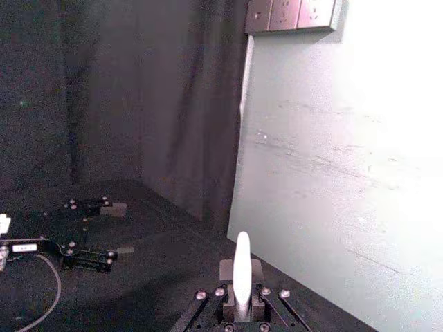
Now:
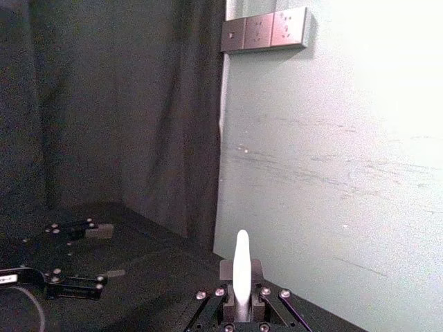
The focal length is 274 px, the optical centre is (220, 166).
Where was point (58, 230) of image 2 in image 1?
[75, 206]
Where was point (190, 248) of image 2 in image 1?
[201, 230]
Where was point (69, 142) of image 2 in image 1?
[93, 120]
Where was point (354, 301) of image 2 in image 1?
[363, 294]
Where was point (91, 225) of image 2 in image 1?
[106, 203]
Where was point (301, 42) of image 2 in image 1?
[329, 24]
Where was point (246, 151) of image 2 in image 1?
[265, 136]
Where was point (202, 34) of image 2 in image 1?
[227, 14]
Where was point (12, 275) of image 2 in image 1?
[32, 245]
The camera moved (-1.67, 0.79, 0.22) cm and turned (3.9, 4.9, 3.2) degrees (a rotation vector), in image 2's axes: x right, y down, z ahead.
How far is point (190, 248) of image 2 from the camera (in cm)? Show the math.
Match in image 1: (201, 230)
Lens distortion: small
Corrected for the turn = (201, 230) rotated by (-3.9, -4.9, -3.2) degrees = (181, 252)
Shift in x = 181 - 190 = -9 px, too small to triangulate
Estimated depth ≈ 56.7 cm
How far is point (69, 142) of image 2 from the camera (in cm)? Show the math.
Match in image 1: (93, 120)
Lens distortion: small
Corrected for the turn = (93, 120) rotated by (-3.9, -4.9, -3.2) degrees = (63, 145)
Shift in x = 63 - 69 = -6 px, too small to triangulate
Estimated depth ≈ 69.4 cm
